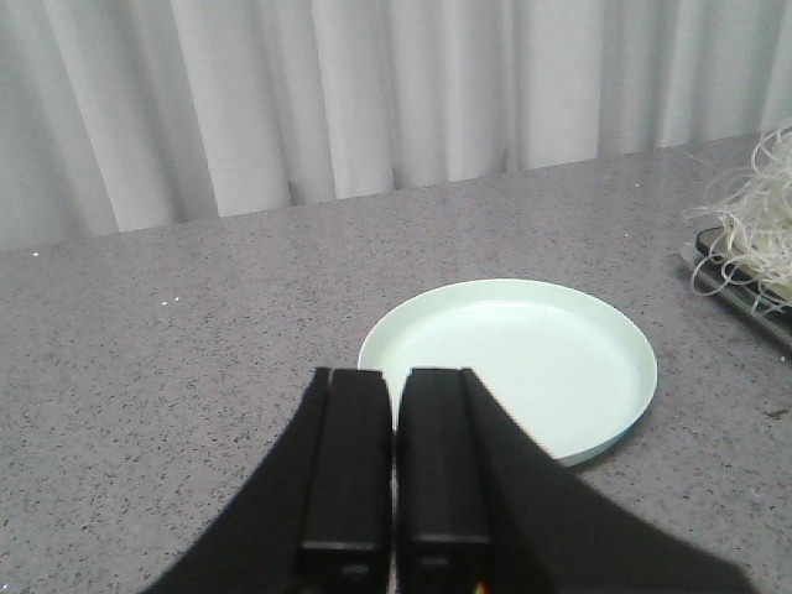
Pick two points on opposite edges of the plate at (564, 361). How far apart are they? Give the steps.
Actual size ~ 18.4 cm
Edges: (376, 324), (650, 398)
Size in pixels = sqrt((650 - 376)**2 + (398 - 324)**2) = 284 px
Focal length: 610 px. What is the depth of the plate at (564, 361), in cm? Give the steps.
Distance = focal length * actual size / size in pixels = 610 * 18.4 / 284 = 39.5 cm
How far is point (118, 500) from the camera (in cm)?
34.4
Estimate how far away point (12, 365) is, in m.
0.478
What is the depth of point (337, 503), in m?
0.078
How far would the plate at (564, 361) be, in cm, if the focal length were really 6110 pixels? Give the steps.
Distance = focal length * actual size / size in pixels = 6110 * 18.4 / 284 = 395.9 cm
